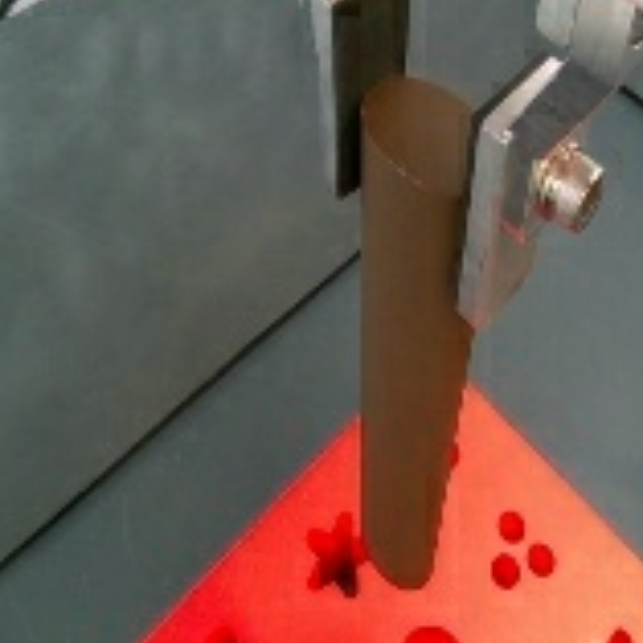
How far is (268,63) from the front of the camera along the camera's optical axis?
18.42 inches

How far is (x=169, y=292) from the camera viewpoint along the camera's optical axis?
440mm

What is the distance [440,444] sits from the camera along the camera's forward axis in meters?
0.196

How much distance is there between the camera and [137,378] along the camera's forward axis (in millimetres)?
431

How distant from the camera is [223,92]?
45.4cm

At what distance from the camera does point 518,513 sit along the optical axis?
341 millimetres

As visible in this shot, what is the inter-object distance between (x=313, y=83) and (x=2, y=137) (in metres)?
0.208

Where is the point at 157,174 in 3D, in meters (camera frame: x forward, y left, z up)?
(0.435, 0.107, 0.072)

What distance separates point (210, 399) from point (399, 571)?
0.233m

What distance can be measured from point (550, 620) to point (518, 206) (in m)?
0.245

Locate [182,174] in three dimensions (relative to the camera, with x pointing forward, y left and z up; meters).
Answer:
(0.442, 0.092, 0.074)

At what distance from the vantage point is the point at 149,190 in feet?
1.422

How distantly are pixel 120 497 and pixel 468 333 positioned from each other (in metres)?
0.313

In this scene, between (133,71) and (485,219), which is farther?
(133,71)

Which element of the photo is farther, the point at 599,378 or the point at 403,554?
the point at 599,378

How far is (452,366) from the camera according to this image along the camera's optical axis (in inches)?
6.82

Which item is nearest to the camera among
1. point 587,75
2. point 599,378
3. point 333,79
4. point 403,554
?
point 587,75

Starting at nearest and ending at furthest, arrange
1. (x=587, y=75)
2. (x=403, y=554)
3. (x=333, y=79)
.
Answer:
(x=587, y=75), (x=333, y=79), (x=403, y=554)

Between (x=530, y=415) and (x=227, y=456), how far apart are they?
0.674ft

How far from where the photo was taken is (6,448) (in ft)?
1.307

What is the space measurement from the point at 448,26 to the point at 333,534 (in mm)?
332

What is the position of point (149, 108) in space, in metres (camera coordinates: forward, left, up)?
(0.433, 0.111, 0.104)

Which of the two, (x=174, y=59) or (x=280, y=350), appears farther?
(x=280, y=350)
